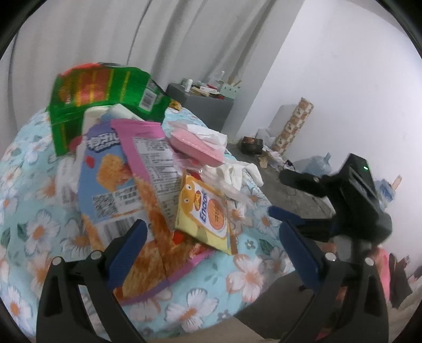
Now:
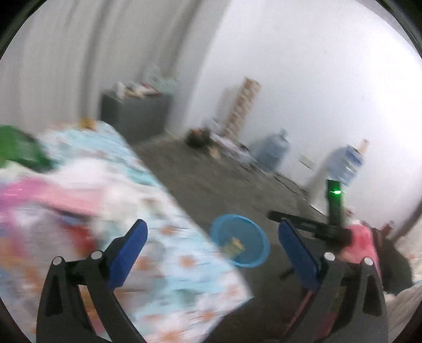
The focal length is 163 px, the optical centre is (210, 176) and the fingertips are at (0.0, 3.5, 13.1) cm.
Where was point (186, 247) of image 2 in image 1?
[265, 212]
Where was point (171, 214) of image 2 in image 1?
[255, 188]
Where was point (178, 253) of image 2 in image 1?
[261, 214]
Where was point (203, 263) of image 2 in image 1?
[276, 226]
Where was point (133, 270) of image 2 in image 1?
[230, 218]
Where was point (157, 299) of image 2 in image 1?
[247, 242]
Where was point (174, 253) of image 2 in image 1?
[259, 214]
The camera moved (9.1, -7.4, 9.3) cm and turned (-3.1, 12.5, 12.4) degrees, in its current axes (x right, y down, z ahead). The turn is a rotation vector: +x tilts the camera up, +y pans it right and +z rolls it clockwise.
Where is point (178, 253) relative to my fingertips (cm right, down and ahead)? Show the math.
Same point in image 1: (261, 214)
Lens distortion: too large to triangulate
Depth: about 22.2 cm
Right of the camera: about -4.7 cm
Down from the camera: about 11.5 cm
Offset = (right, down, depth) - fingertips = (-4.7, 11.5, 22.2) - (0.0, 3.5, 13.1) = (-4.7, 8.0, 9.1) cm
Would the fingertips close on that exact spot? no
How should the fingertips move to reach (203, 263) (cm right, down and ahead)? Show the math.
Same point in image 1: (276, 226)
Lens distortion: too large to triangulate
Depth: about 22.5 cm
Right of the camera: about -1.0 cm
Down from the camera: about 13.3 cm
Offset = (right, down, depth) - fingertips = (-1.0, 13.3, 22.5) - (0.0, 3.5, 13.1) = (-1.0, 9.8, 9.4) cm
Would the fingertips close on that exact spot? no
